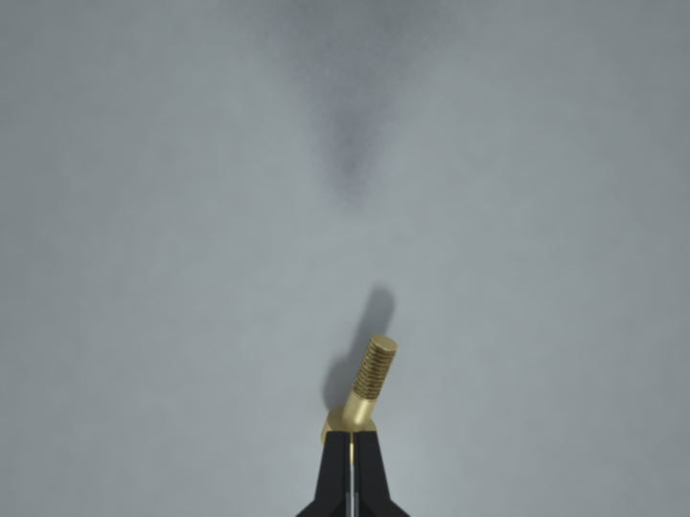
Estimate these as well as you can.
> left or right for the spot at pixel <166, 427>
left
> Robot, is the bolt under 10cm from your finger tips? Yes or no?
yes
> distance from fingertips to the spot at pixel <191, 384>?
13.0cm
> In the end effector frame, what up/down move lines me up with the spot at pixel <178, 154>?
up: 11.1cm
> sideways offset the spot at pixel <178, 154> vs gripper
left: 9.0cm
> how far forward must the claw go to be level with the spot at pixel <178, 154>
7.9cm
